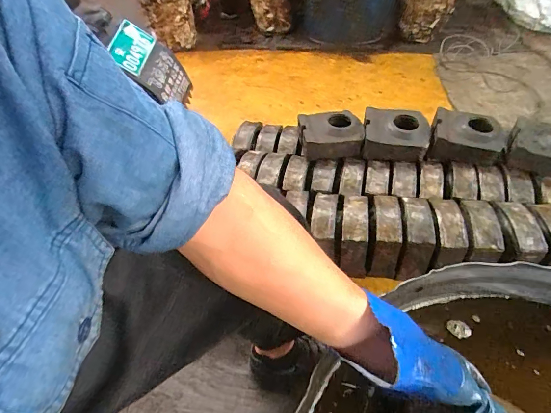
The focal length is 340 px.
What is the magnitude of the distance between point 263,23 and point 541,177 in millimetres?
1987

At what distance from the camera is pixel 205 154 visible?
278 millimetres

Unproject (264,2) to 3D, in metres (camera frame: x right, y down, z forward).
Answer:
(-0.064, -1.271, 2.143)

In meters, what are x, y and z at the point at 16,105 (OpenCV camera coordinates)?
(-0.142, -0.055, 0.197)

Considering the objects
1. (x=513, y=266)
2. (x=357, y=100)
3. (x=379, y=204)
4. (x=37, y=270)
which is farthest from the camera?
(x=357, y=100)

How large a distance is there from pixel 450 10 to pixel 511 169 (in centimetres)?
144.0

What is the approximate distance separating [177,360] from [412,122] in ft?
2.913

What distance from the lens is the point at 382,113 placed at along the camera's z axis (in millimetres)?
1028

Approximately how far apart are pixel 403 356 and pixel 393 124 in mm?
844

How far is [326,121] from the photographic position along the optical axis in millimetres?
1068

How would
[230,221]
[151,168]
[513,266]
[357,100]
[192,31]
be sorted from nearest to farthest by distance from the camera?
[151,168] < [230,221] < [513,266] < [357,100] < [192,31]

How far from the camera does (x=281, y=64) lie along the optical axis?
2.039m

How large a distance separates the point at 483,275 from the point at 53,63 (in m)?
0.532

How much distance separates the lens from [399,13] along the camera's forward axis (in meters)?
1.965

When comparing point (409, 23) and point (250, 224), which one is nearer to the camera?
point (250, 224)

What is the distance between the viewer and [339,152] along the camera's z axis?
1048 mm

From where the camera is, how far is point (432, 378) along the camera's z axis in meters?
0.314

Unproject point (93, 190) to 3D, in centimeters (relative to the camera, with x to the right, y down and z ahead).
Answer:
(-11.6, -1.0, 22.7)

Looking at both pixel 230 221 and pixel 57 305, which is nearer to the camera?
pixel 57 305

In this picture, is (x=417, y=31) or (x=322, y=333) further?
(x=417, y=31)

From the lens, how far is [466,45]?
5.716 ft

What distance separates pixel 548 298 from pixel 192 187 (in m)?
0.528

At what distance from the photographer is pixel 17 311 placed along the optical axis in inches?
8.36
